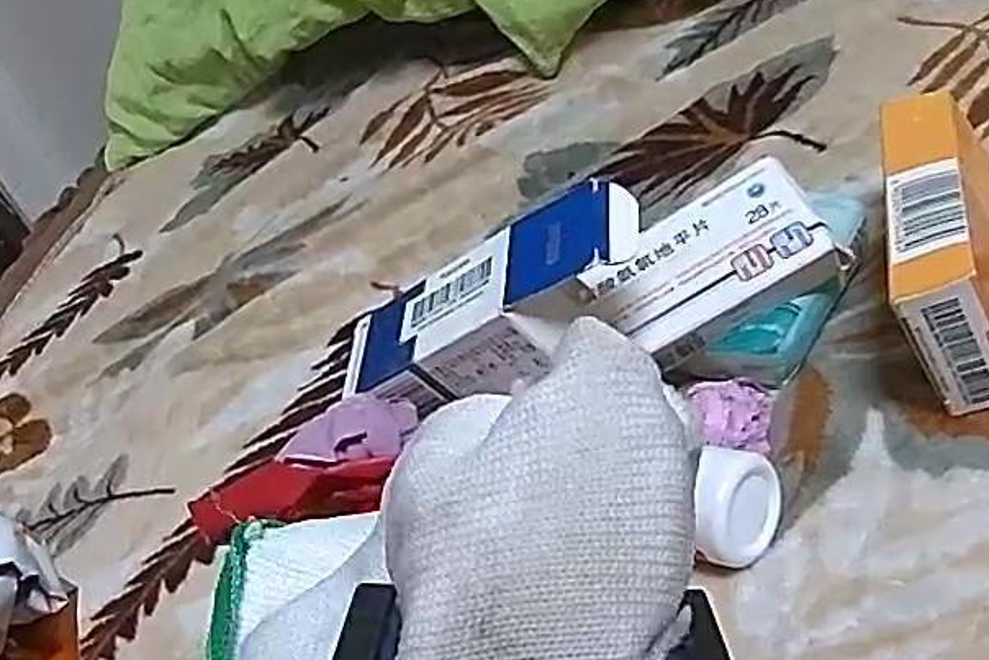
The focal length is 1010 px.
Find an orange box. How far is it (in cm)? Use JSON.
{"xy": [950, 253], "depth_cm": 24.0}
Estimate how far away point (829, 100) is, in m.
0.419
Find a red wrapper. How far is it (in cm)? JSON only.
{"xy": [295, 490], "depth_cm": 28.5}
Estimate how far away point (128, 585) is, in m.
0.357
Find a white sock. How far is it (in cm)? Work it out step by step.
Position in the image: (541, 580)
Edges: (399, 594), (688, 620)
Size in the image = √((688 - 399)² + (620 - 594)²) = 290 px
Actual size ≈ 3.3 cm
Depth = focal length · actual size / size in the image = 1010 · 3.3 / 290 = 11.5 cm
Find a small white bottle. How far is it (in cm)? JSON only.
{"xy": [737, 506], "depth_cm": 24.3}
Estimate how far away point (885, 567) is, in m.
0.231
